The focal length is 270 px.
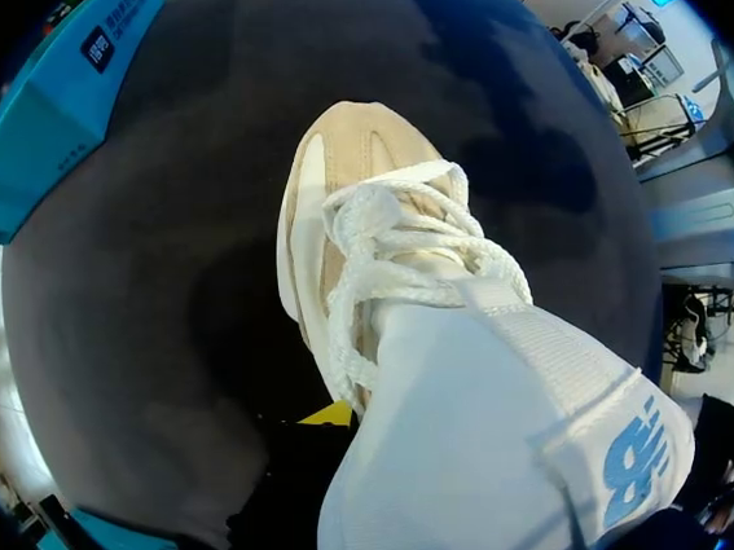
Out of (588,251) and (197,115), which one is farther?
(588,251)

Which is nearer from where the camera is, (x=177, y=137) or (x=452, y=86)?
(x=177, y=137)

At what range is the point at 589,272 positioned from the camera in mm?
196

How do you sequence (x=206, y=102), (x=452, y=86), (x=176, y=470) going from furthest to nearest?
(x=452, y=86) → (x=206, y=102) → (x=176, y=470)

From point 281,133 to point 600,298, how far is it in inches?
12.41

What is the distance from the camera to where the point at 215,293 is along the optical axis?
0.157 m

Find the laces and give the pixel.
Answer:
(398,242)

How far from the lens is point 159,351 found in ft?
0.482

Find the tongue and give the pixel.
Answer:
(506,466)

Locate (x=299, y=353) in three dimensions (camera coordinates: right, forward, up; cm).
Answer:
(-4.2, 16.1, -4.8)

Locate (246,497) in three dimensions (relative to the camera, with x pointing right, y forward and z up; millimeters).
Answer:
(-95, 143, -169)

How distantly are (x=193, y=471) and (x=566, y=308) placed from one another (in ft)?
1.103

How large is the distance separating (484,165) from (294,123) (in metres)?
0.147

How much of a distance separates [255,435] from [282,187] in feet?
0.550

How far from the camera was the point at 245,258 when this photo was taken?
162 mm

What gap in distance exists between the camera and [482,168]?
0.617 feet

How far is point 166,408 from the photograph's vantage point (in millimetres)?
143

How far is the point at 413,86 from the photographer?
0.622 feet

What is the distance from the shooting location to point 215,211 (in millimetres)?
162
